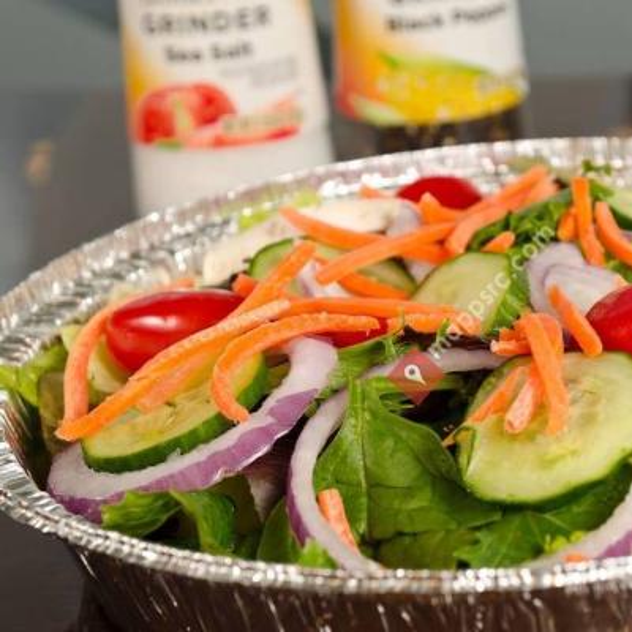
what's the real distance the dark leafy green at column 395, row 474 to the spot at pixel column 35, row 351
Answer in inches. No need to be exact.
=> 5
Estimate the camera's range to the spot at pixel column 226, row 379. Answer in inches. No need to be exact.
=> 18
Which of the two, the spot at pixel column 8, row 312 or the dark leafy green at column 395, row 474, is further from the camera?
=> spot at pixel column 8, row 312
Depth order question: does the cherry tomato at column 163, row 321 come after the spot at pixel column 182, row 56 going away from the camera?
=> no
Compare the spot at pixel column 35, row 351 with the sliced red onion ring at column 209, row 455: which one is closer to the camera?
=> sliced red onion ring at column 209, row 455
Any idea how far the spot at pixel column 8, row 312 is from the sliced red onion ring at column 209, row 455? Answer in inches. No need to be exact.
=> 5
